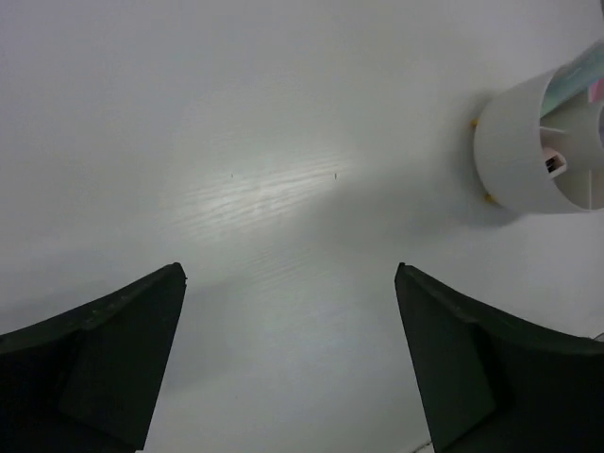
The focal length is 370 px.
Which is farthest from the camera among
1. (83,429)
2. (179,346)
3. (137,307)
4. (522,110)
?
(522,110)

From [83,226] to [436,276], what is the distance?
340 millimetres

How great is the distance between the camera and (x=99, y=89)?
0.287 metres

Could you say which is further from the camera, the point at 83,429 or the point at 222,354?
the point at 222,354

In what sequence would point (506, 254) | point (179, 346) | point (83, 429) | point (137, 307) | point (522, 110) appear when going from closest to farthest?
point (83, 429)
point (137, 307)
point (179, 346)
point (522, 110)
point (506, 254)

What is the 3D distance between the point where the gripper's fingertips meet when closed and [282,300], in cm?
19.4

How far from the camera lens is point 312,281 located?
34.8 cm

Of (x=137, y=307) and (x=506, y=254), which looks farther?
(x=506, y=254)

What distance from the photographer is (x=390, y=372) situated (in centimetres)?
37.7

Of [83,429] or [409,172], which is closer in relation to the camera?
[83,429]

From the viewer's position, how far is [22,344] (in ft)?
0.233

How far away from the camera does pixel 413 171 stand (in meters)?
0.394

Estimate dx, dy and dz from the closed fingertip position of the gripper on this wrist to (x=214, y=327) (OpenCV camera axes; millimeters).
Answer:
(-71, 67, 165)

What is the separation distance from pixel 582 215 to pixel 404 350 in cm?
33.2

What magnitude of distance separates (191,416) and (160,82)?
0.912 ft

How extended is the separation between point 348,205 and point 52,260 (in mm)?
253

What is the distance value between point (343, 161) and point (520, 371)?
31.1cm

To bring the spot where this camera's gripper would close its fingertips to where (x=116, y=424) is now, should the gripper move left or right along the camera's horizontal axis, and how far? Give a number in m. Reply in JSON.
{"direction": "left", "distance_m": 0.043}

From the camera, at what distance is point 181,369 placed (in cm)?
30.3

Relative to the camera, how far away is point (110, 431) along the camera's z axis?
0.307 feet

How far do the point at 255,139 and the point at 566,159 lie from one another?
30.0 cm

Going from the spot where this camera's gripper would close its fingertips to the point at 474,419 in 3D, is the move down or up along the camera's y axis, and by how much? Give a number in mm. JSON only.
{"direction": "down", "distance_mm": 26}

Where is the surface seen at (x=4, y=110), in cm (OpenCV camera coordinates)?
(-21.7, -8.4, 26.4)

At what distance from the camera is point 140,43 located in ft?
0.979

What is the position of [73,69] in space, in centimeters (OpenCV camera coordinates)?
(-17.8, -12.1, 28.0)

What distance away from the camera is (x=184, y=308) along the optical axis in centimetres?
30.5

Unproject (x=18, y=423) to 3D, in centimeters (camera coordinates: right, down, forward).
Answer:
(-5.1, 3.5, 6.5)
